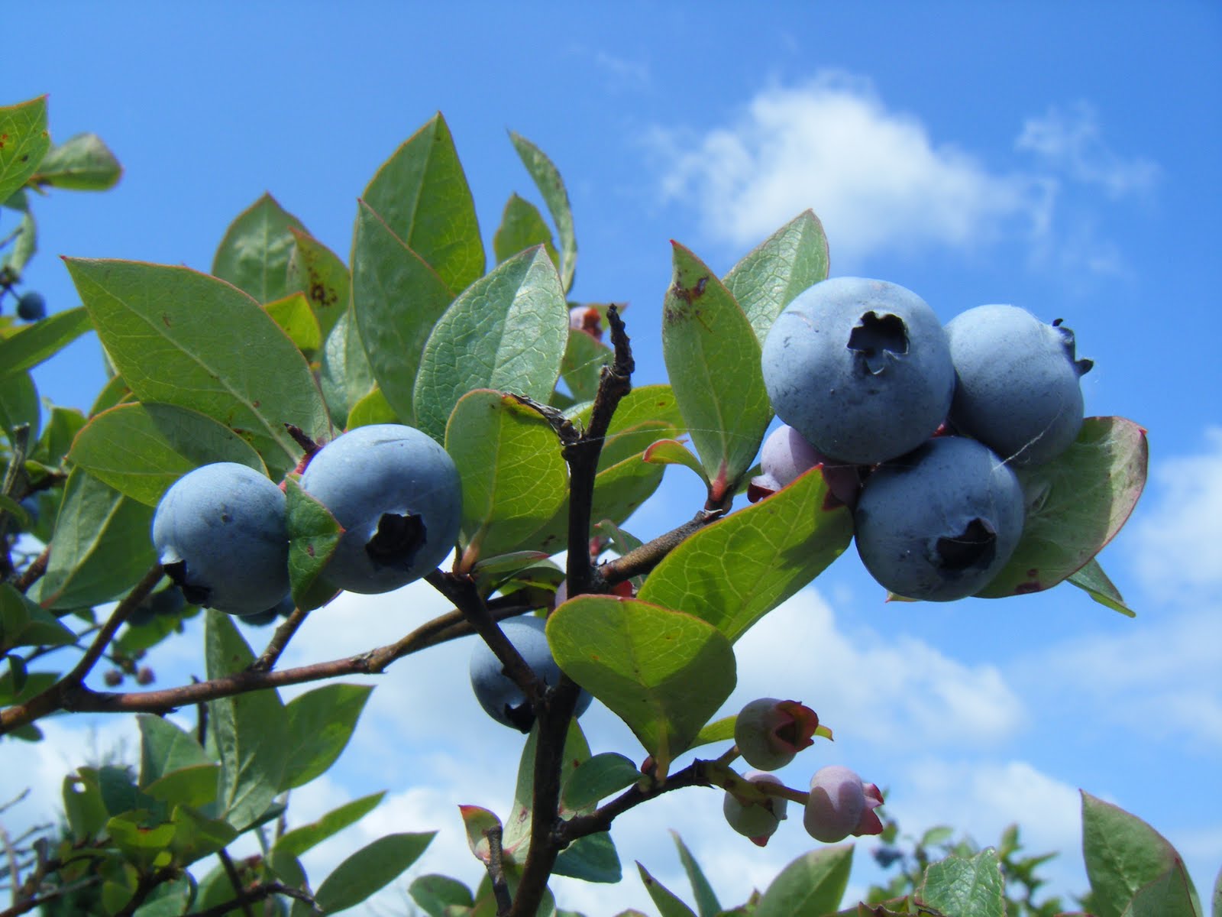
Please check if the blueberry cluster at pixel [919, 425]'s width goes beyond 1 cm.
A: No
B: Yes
B

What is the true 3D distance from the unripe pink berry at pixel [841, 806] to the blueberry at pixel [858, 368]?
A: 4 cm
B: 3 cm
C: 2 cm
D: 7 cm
A

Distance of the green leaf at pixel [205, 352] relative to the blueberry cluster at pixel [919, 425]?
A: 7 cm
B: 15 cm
A

